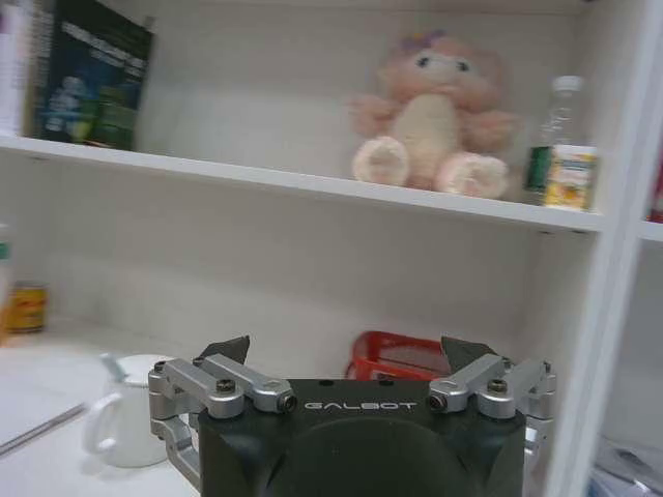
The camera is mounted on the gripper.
Operator: distance from camera to the spot at pixel column 270, row 35? Tell me briefly.
Robot: About 29.4 in from the camera.
Operator: Is the spot at pixel column 483, row 72 nearer than 10 in to the camera or not?
Robot: No
Operator: The spot at pixel column 34, row 324 nearer to the lens than the cup near column 131, row 419?
Robot: No
Operator: The spot at pixel column 644, row 138 — depth? Tell me briefly.
Robot: It's about 16.2 in away.
Operator: Which is the more distant of the spot at pixel column 637, row 234 and the spot at pixel column 57, row 237? Tell me briefly.
Robot: It's the spot at pixel column 57, row 237.
Operator: How far does the camera sit from the spot at pixel column 566, row 375? Tell me briefly.
Robot: Somewhere near 17.7 in.
